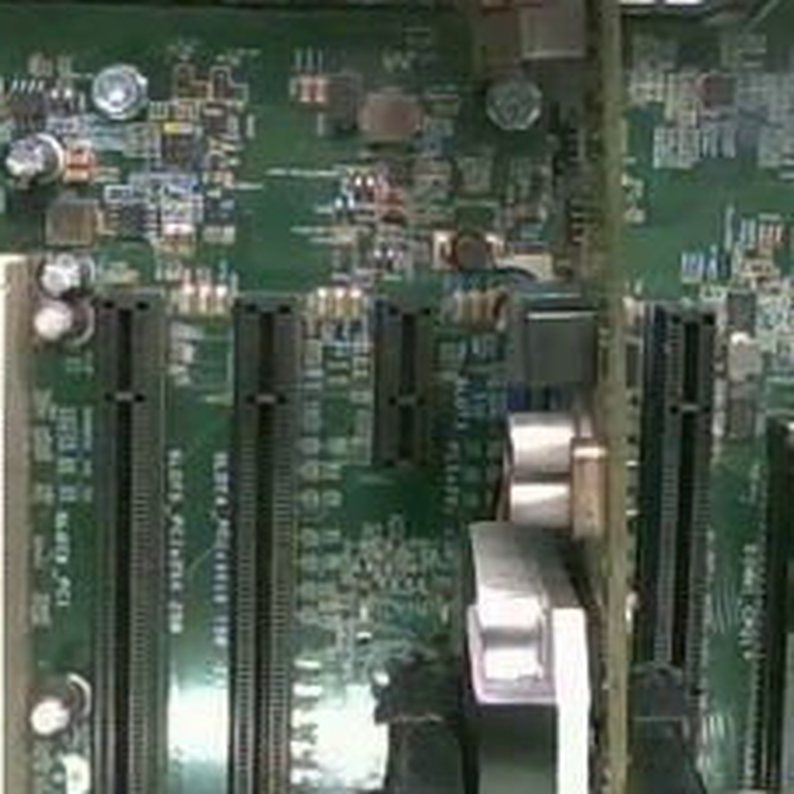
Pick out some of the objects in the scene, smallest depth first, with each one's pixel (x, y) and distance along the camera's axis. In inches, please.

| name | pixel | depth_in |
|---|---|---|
| black PCIe slot | [680, 344] | 8.0 |
| black PCIe slot | [403, 337] | 8.0 |

